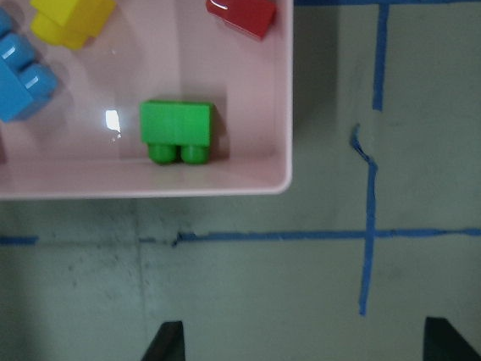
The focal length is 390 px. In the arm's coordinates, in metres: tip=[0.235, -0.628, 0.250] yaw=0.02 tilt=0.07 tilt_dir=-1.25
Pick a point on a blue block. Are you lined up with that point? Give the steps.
Blue block: pixel (29, 84)
Spot straight below the gripper: (279, 197)
Offset right in the picture ~ -0.224 m
Offset up in the picture ~ 0.118 m
Picture right, in the arm's axes = (cos(yaw), sin(yaw)) = (cos(0.02), sin(0.02)) = (1.000, 0.020)
Picture up, in the arm's axes = (-sin(yaw), cos(yaw)) = (-0.020, 1.000)
Move = offset right * picture right + offset up * picture up = -0.224 * (1.000, 0.020) + 0.118 * (-0.020, 1.000) = (-0.226, 0.114) m
Goal = tip + move = (0.235, -0.628) + (-0.226, 0.114) = (0.009, -0.514) m
Distance to move = sqrt((-0.226)**2 + 0.114**2) = 0.253 m
Lined up (within 0.02 m)? 0.253 >= 0.02, so no
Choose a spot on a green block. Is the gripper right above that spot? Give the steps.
Green block: pixel (172, 124)
Spot straight below the gripper: (279, 197)
Offset right in the picture ~ -0.099 m
Offset up in the picture ~ 0.079 m
Picture right, in the arm's axes = (cos(yaw), sin(yaw)) = (cos(0.02), sin(0.02)) = (1.000, 0.020)
Picture up, in the arm's axes = (-sin(yaw), cos(yaw)) = (-0.020, 1.000)
Move = offset right * picture right + offset up * picture up = -0.099 * (1.000, 0.020) + 0.079 * (-0.020, 1.000) = (-0.101, 0.077) m
Goal = tip + move = (0.235, -0.628) + (-0.101, 0.077) = (0.134, -0.551) m
Distance to move = sqrt((-0.101)**2 + 0.077**2) = 0.127 m
Lined up (within 0.02 m)? 0.127 >= 0.02, so no
